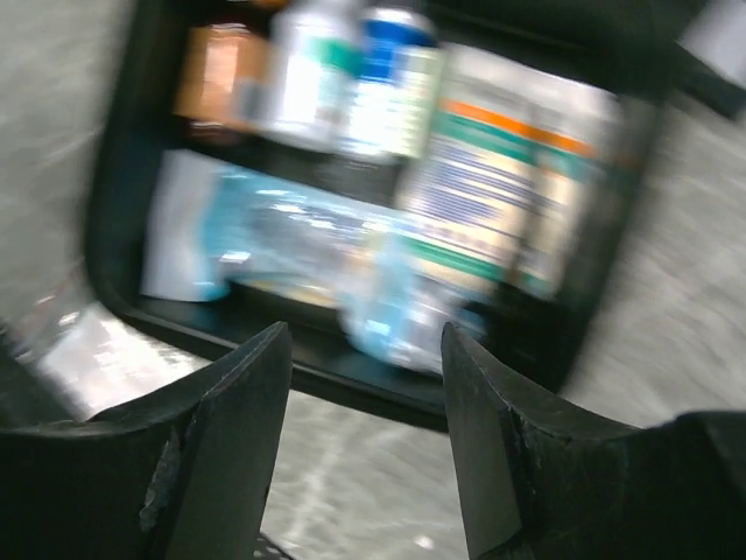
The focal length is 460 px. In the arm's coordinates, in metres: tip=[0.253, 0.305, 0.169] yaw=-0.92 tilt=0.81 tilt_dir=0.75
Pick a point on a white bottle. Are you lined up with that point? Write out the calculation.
White bottle: pixel (317, 32)
Where the gripper would land if lowered straight down: (395, 295)
Gap right in the image ≈ -0.040 m
Gap up in the image ≈ 0.141 m
Image right, in the arm's axes = (cos(yaw), sin(yaw)) = (cos(-0.92), sin(-0.92)) = (0.606, -0.796)
Image up, in the arm's axes = (-sin(yaw), cos(yaw)) = (0.796, 0.606)
Move = gap right × image right + gap up × image up = -0.040 × (0.606, -0.796) + 0.141 × (0.796, 0.606) = (0.088, 0.117) m
Target = tip + move = (0.253, 0.305) + (0.088, 0.117) = (0.341, 0.422) m
Distance to move = √(0.088² + 0.117²) = 0.146 m
Lined up (within 0.02 m)? 0.146 ≥ 0.02, so no
